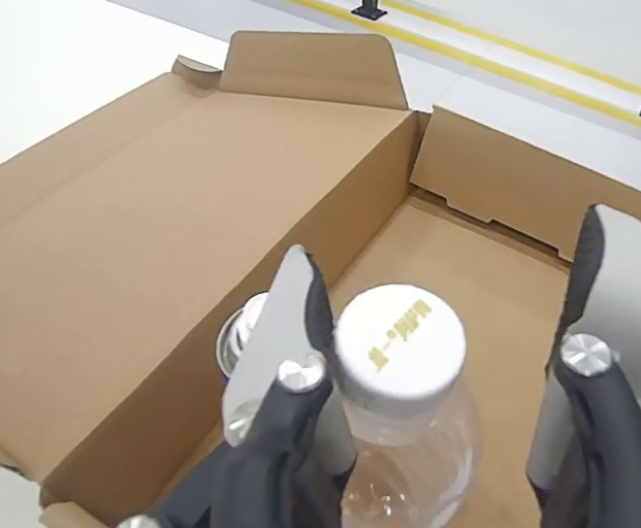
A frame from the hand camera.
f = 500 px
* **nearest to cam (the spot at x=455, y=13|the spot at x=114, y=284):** the spot at x=114, y=284
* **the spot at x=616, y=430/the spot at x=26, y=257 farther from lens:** the spot at x=26, y=257
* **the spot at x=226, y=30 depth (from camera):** 2295 mm
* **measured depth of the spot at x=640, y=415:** 70 mm
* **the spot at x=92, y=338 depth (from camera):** 263 mm
